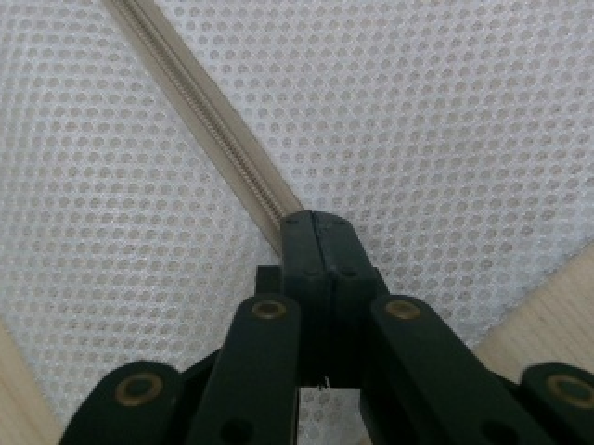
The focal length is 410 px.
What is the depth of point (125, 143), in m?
0.122
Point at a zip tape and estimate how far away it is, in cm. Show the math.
Pixel: (205, 102)
Edge pixels: (189, 127), (227, 100)
Span in pixels = sqrt((227 - 189)^2 + (127 - 100)^2) = 47 px
Physical span ≈ 1.4 cm
Depth = focal length * physical span / span in pixels = 410 * 1.4 / 47 = 12.2 cm
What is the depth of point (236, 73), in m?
0.122
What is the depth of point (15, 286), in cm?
12.3
